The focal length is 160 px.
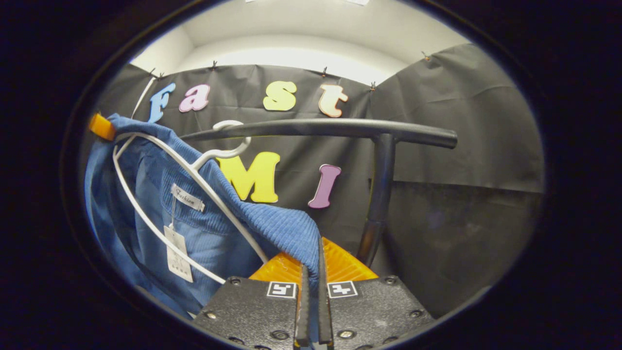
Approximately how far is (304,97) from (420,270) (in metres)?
1.213

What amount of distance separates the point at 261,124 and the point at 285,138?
664 mm

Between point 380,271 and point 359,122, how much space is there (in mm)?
909

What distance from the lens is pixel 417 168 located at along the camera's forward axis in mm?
582

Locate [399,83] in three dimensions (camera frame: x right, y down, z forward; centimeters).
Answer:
(53.5, -66.1, 65.7)

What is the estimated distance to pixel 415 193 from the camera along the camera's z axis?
588mm

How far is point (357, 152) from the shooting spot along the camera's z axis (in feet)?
3.028

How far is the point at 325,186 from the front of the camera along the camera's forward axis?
865mm

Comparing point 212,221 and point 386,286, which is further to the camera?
point 212,221

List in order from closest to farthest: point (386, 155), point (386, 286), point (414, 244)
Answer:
1. point (386, 286)
2. point (386, 155)
3. point (414, 244)

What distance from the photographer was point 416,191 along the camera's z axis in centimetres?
58.1

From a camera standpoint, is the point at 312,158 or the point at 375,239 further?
the point at 312,158

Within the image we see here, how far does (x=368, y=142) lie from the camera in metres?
0.948

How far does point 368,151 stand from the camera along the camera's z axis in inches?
37.22

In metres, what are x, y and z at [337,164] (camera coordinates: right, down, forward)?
(0.148, -0.094, 0.884)

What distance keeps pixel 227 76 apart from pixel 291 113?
0.581 metres

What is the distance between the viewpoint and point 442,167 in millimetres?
445

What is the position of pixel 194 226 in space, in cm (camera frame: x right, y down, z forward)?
(-14.5, 6.7, 14.3)

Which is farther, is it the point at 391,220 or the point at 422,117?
the point at 391,220

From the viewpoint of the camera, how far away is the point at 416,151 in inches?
23.32

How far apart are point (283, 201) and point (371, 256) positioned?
0.704 metres

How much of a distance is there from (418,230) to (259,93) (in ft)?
3.840

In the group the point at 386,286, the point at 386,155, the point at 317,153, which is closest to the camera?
the point at 386,286
